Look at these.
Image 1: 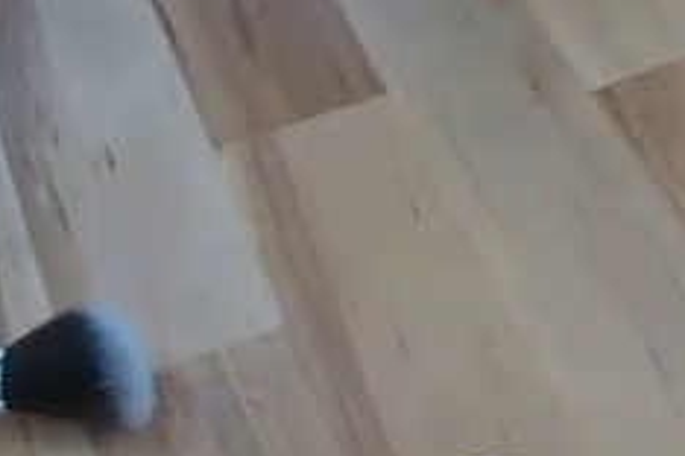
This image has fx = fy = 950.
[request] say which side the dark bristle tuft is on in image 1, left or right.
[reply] left
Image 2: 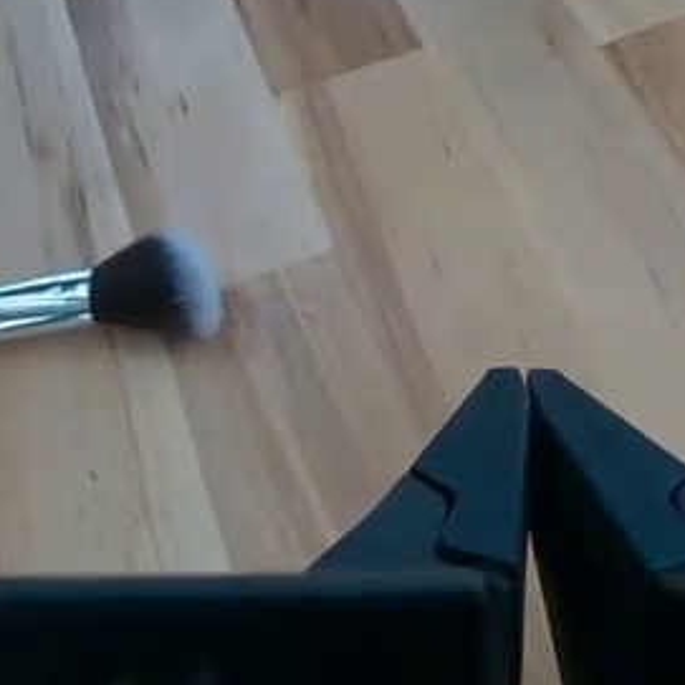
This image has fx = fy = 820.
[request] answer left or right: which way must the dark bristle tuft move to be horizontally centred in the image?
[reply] right
